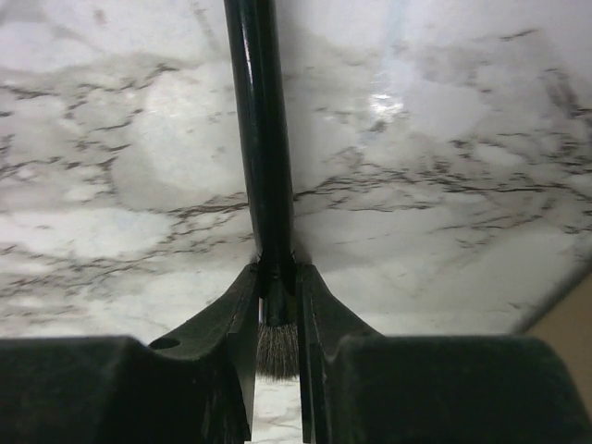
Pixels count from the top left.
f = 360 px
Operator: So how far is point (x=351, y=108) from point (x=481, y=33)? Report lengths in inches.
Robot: My estimate is 1.5in.
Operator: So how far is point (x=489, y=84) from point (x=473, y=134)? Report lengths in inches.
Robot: My estimate is 0.6in.
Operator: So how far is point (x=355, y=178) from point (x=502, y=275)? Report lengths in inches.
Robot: My estimate is 3.5in.
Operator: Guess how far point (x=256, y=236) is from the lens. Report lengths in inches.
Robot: It's about 5.0in away.
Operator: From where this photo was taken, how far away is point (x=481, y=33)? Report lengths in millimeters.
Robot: The camera is 96mm from point (x=481, y=33).
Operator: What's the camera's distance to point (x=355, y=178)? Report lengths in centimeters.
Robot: The depth is 12.4cm.
